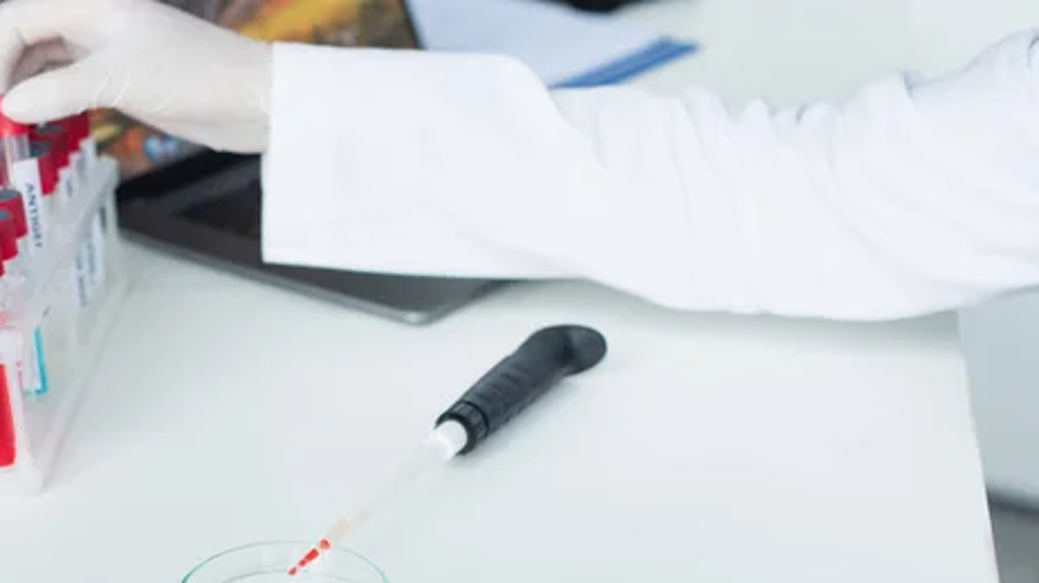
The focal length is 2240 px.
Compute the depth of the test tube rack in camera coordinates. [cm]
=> 100.9
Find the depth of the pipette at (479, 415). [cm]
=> 106.8
